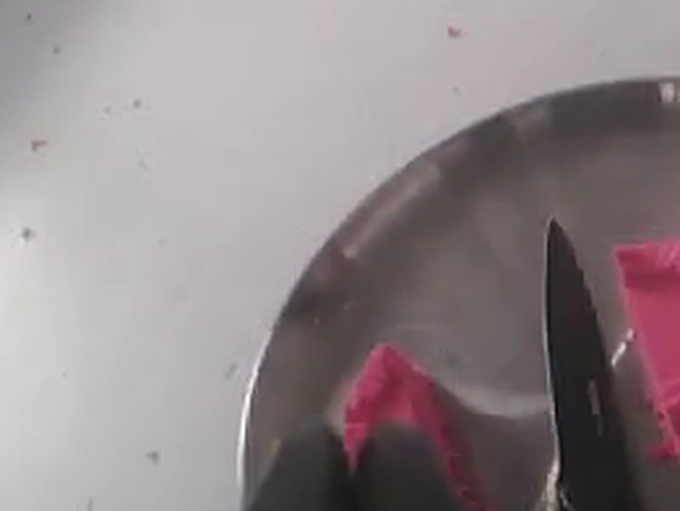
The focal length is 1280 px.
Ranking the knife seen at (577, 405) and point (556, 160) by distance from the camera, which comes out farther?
point (556, 160)

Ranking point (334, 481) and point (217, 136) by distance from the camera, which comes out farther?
point (217, 136)

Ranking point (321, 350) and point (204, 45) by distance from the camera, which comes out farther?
point (204, 45)

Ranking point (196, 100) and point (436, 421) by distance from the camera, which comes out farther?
point (196, 100)

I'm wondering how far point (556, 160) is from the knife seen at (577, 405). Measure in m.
approximately 0.111 meters

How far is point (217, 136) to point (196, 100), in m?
approximately 0.034 meters

